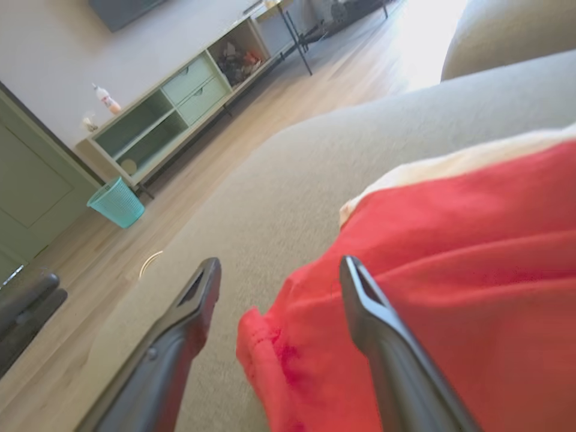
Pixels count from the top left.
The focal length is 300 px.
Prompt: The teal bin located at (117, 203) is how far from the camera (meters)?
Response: 1.774 m

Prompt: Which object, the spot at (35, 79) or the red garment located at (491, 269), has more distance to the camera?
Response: the spot at (35, 79)

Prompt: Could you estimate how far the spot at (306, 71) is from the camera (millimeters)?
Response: 2200 mm

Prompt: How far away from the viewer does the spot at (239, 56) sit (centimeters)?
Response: 248.5 cm

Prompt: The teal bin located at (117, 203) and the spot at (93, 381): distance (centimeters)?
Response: 173.0 cm

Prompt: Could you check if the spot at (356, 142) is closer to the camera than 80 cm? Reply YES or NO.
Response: YES

